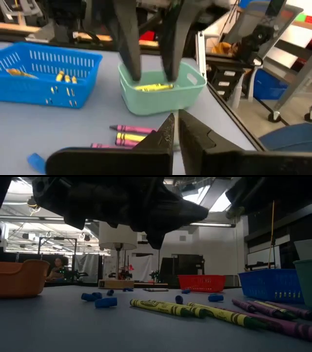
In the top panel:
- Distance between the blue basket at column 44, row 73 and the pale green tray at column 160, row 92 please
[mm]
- About 243 mm apart.
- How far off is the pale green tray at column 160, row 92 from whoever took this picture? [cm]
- Approximately 24 cm.
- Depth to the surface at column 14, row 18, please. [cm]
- 206 cm from the camera.
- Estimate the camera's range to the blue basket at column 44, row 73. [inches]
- About 12 in.
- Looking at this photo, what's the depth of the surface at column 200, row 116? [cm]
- The camera is 30 cm from the surface at column 200, row 116.
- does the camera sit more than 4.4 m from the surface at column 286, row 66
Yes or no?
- no
